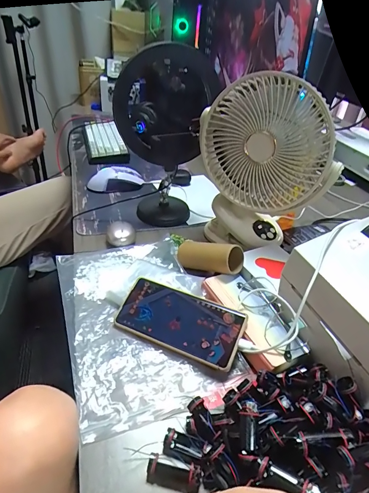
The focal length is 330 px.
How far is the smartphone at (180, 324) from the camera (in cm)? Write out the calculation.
Edge pixels: (123, 302), (238, 344)
Actual size across the view ≈ 15.7 cm
Size in the image = √((238 - 123)² + (344 - 302)²) = 122 px
Depth = focal length · actual size / size in the image = 330 · 15.7 / 122 = 42.5 cm
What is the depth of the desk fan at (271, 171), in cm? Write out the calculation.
Edge pixels: (269, 70), (269, 245)
Actual size across the view ≈ 29.4 cm
Size in the image = 245 - 70 = 175 px
Depth = focal length · actual size / size in the image = 330 · 29.4 / 175 = 55.4 cm
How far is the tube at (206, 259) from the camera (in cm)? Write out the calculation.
Edge pixels: (177, 254), (243, 261)
Actual size across the view ≈ 10.3 cm
Size in the image = √((243 - 177)² + (261 - 254)²) = 66 px
Depth = focal length · actual size / size in the image = 330 · 10.3 / 66 = 51.5 cm
